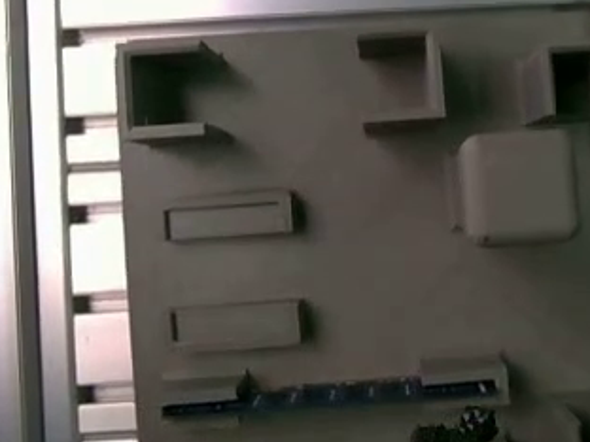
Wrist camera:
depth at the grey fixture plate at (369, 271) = 33cm
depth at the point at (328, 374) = 33cm
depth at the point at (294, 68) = 33cm
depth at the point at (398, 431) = 33cm
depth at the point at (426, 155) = 32cm
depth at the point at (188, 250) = 34cm
